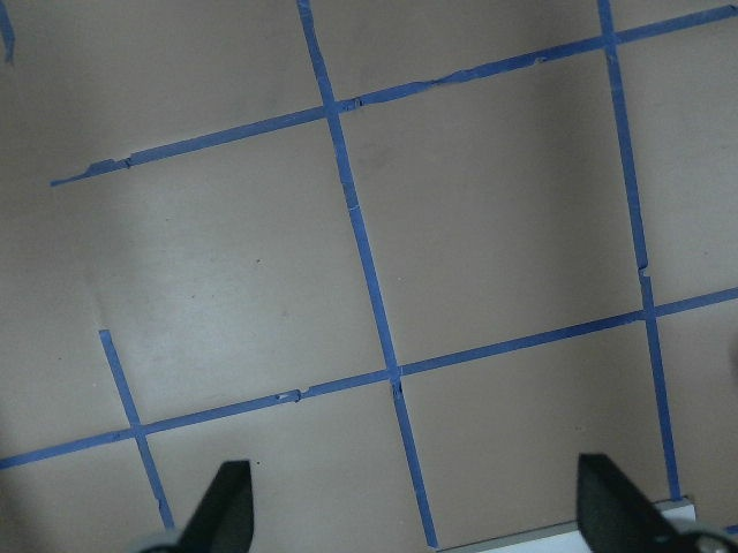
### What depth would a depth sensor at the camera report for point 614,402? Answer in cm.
50.4 centimeters

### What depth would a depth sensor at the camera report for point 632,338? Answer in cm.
49.1 centimeters

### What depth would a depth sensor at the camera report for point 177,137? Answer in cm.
45.1 centimeters

